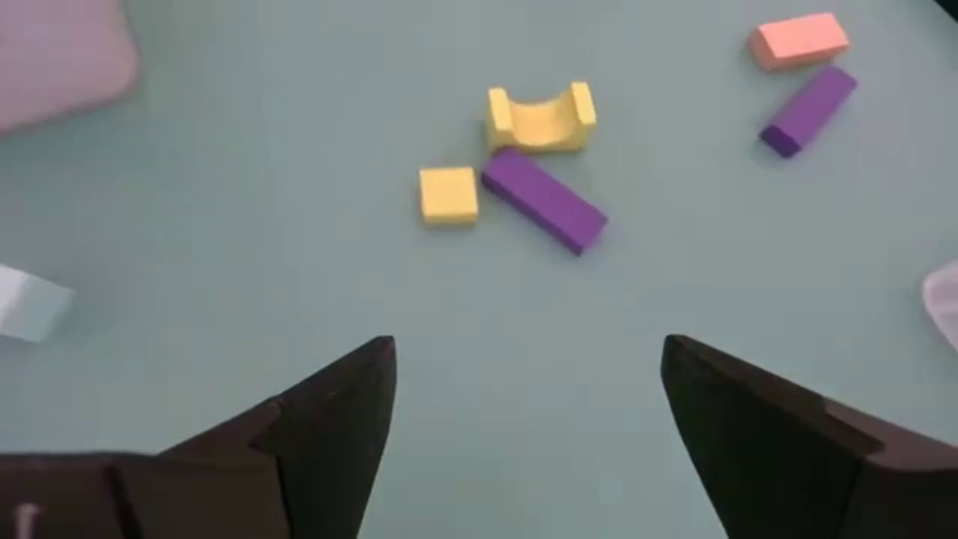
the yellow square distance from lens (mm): 273
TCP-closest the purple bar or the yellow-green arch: purple bar
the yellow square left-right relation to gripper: left
